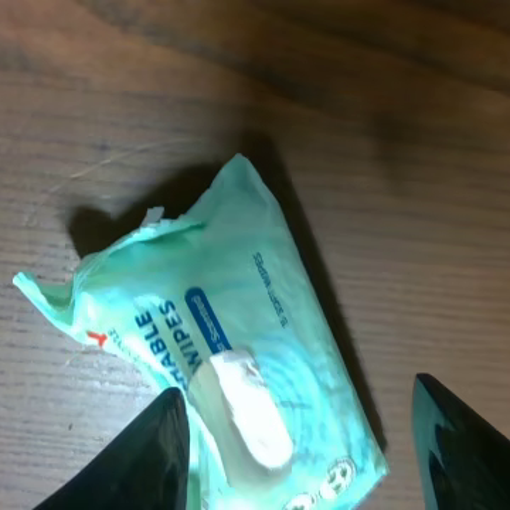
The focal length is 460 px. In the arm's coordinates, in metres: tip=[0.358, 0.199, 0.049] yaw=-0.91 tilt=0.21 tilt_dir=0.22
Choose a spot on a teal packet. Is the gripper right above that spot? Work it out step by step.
Teal packet: at (189, 299)
Where the gripper would land: (280, 372)
Offset right in the image ~ -0.021 m
Offset up in the image ~ 0.020 m
Image right, in the arm's axes = (cos(yaw), sin(yaw)) = (cos(-0.91), sin(-0.91)) = (0.614, -0.790)
Image up, in the arm's axes = (-sin(yaw), cos(yaw)) = (0.790, 0.614)
Move = offset right * image right + offset up * image up = -0.021 * (0.614, -0.790) + 0.020 * (0.790, 0.614) = (0.003, 0.029) m
Goal = tip + move = (0.358, 0.199) + (0.003, 0.029) = (0.361, 0.228) m
Distance to move = sqrt(0.003**2 + 0.029**2) = 0.029 m
Lined up (within 0.02 m)? 0.029 >= 0.02, so no
